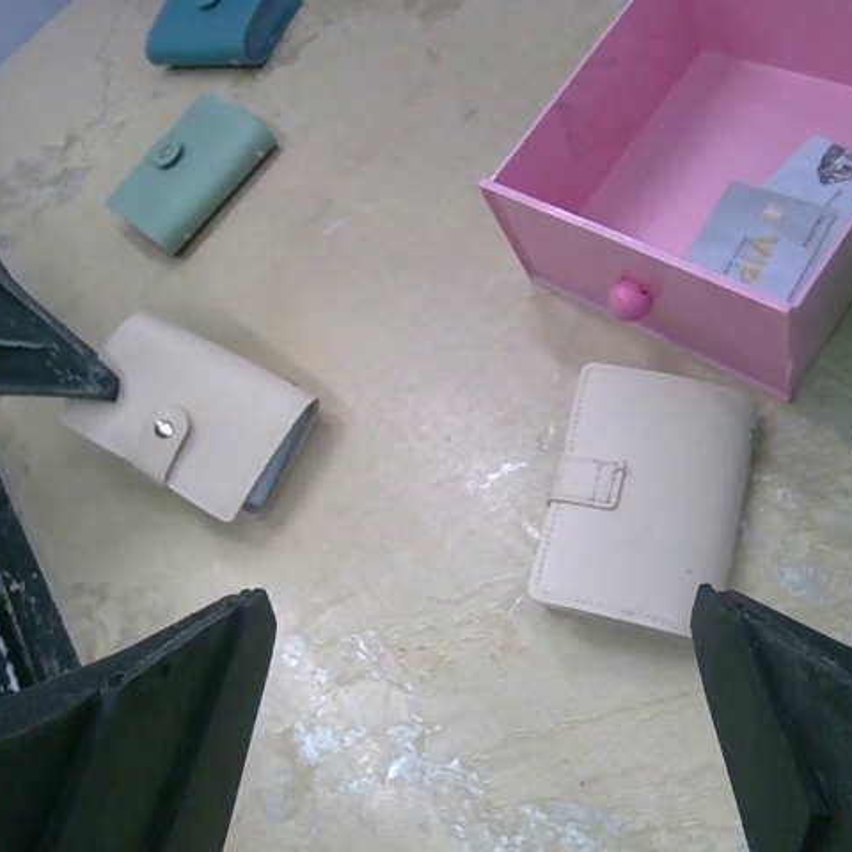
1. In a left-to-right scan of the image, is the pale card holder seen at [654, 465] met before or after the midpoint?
after
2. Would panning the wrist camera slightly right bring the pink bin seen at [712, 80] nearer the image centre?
yes
